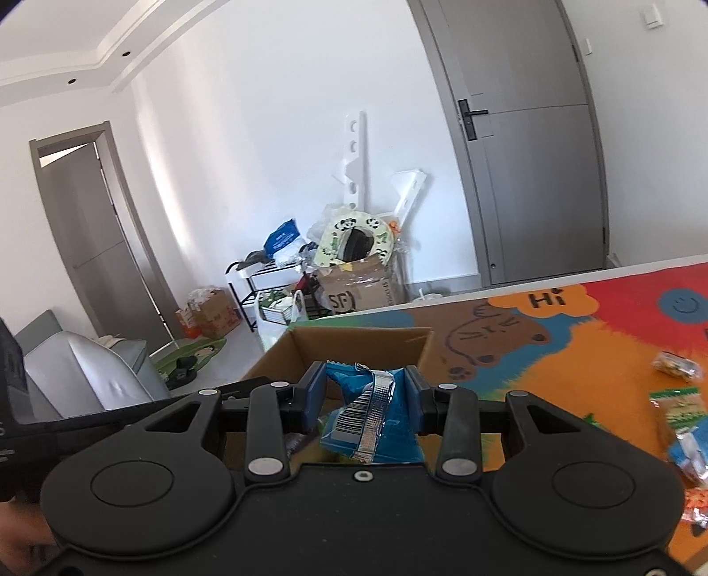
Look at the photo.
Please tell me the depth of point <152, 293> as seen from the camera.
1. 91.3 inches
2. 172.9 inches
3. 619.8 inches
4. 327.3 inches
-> 1
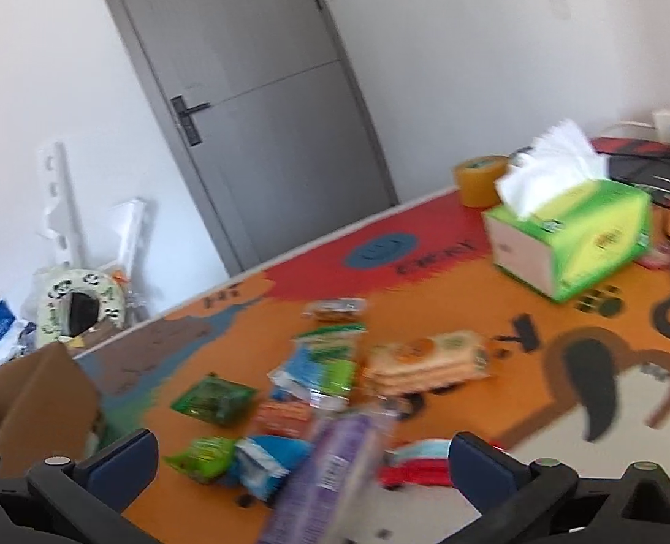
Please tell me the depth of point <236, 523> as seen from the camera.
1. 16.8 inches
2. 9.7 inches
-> 2
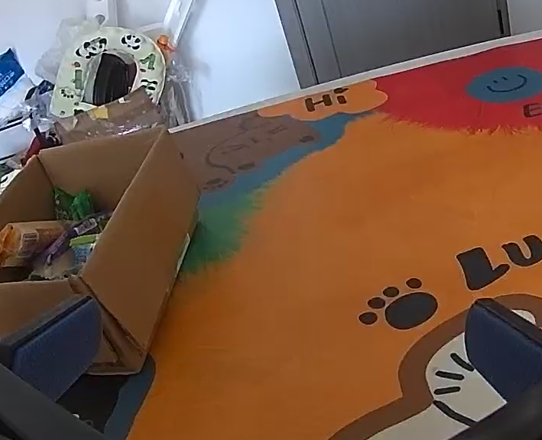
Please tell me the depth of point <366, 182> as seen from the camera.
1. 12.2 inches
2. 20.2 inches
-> 2
